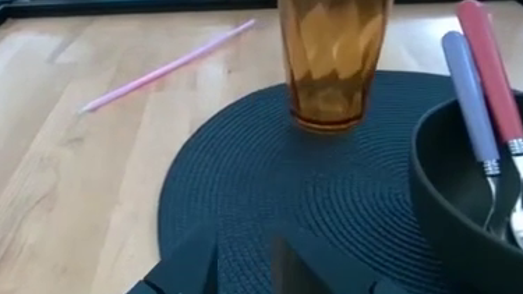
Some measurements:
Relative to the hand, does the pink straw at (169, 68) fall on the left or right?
left
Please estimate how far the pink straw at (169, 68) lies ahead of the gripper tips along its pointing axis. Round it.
about 41cm
